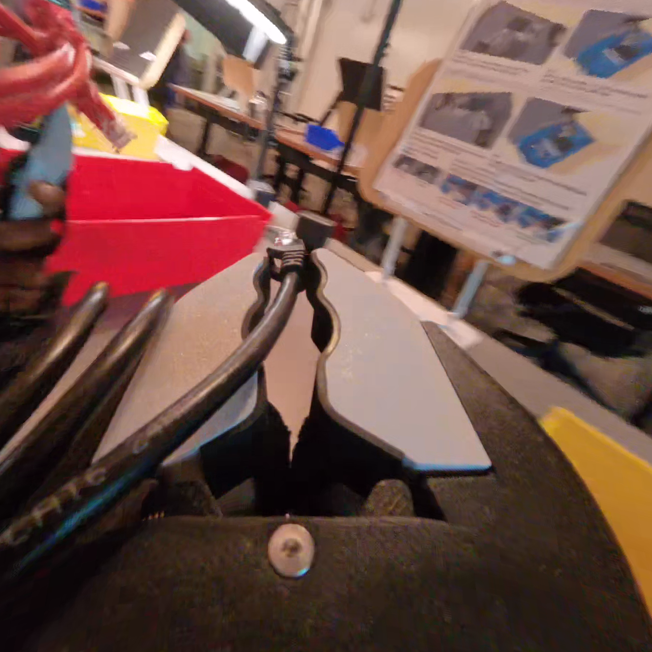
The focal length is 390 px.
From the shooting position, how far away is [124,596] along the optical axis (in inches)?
1.88

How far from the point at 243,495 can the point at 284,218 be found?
688 millimetres

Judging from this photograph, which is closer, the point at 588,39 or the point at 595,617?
the point at 595,617

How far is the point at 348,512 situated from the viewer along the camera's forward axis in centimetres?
32.1

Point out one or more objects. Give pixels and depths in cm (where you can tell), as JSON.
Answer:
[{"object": "yellow bin", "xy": [144, 133]}, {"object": "red bin", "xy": [153, 229], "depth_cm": 39.3}]

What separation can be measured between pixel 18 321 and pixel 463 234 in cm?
52.1

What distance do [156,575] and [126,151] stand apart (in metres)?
1.086

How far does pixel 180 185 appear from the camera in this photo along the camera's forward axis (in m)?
0.616

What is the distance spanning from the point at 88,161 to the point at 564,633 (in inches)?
24.35

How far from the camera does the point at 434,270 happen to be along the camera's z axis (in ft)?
7.320

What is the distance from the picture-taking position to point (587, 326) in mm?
1785

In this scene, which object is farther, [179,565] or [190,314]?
[190,314]

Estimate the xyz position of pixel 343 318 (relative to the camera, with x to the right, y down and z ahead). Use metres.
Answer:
(0.004, -0.003, 0.097)

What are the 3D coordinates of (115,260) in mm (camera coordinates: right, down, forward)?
(-224, -71, 388)

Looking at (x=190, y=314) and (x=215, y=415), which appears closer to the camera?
(x=215, y=415)

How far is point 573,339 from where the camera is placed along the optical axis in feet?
6.012

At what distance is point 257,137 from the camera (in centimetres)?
250.8

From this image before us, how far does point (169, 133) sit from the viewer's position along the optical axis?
14.167ft
